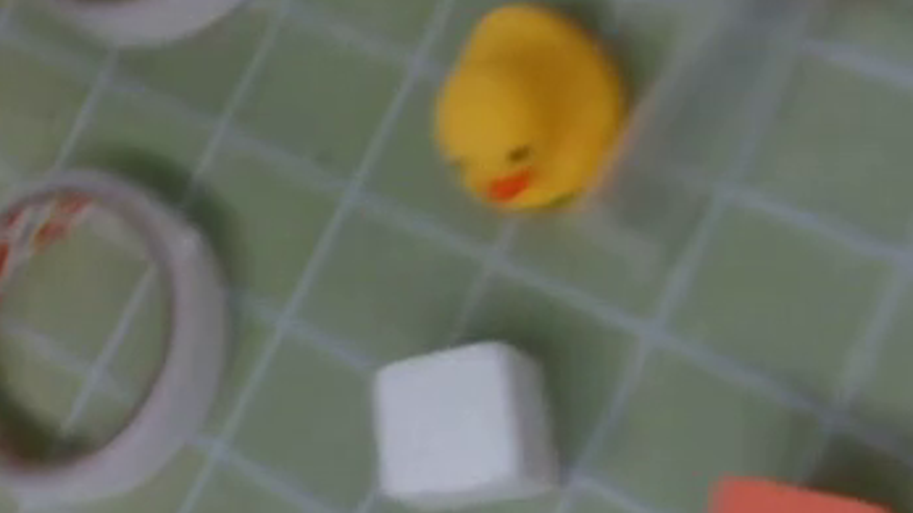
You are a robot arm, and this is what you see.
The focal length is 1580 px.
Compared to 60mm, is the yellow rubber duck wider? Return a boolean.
false

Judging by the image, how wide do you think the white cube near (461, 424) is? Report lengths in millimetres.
Around 42mm, I'd say.

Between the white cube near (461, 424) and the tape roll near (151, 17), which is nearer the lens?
The white cube, I think.

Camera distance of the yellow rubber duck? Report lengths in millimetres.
It's about 378mm away.

